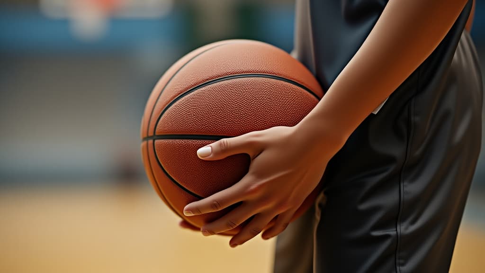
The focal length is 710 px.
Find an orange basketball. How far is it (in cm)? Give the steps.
Location: (220, 114)
Endpoints: (151, 182), (286, 53)
Span in pixels = √((286 − 151)² + (182 − 53)²) = 187 px
Physical span ≈ 23.3 cm
Distance from the camera = focal length × physical span / span in pixels = 710 × 23.3 / 187 = 88.5 cm
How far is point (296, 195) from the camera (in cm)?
81.6
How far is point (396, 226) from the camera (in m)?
0.82
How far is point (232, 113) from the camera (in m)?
0.86
